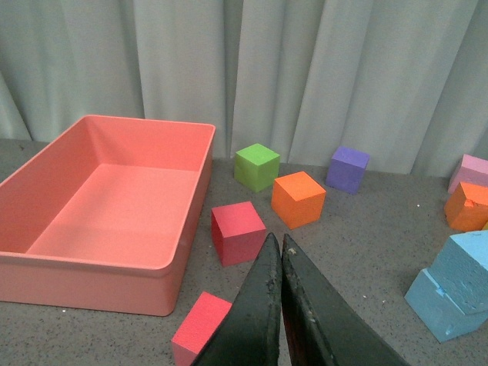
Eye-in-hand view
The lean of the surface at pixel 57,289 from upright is 6°.
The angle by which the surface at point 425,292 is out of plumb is 1°.
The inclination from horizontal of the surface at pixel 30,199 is 88°.
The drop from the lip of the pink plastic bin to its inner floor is 100 mm.
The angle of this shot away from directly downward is 55°.
